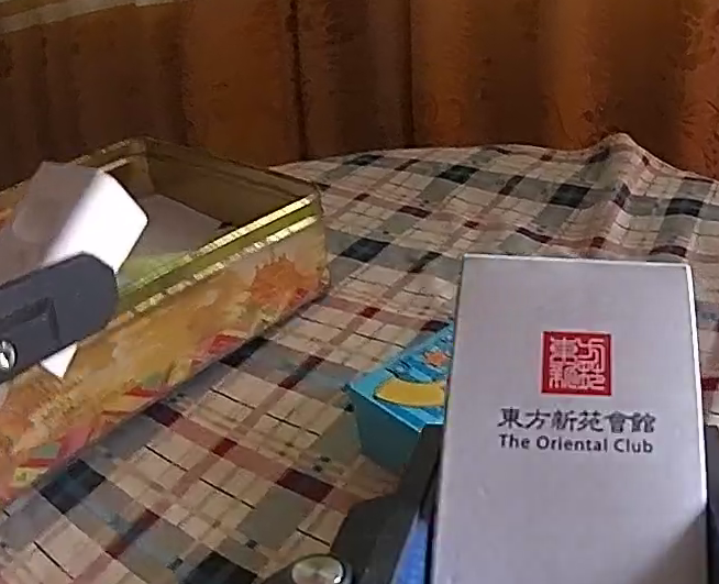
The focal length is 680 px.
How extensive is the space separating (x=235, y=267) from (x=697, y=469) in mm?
238

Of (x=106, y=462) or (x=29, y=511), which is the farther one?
(x=106, y=462)

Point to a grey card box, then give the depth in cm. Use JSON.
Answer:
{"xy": [576, 482], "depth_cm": 9.2}

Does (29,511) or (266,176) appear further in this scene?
(266,176)

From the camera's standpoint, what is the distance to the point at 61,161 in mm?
1242

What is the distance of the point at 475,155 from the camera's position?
1.573ft

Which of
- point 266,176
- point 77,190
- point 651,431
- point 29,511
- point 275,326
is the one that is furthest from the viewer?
point 266,176

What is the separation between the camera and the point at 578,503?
0.295ft

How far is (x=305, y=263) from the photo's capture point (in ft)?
1.10

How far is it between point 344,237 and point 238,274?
0.12m

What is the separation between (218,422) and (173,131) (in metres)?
0.82

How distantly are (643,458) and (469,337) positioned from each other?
0.03 metres

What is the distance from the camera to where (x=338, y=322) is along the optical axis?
0.33 metres

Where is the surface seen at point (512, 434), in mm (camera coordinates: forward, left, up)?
(98, -22, -21)

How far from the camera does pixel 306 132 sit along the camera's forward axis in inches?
34.86

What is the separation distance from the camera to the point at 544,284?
109mm

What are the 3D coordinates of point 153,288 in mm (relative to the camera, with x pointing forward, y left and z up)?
(268, 85, 1)

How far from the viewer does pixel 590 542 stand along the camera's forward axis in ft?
0.29
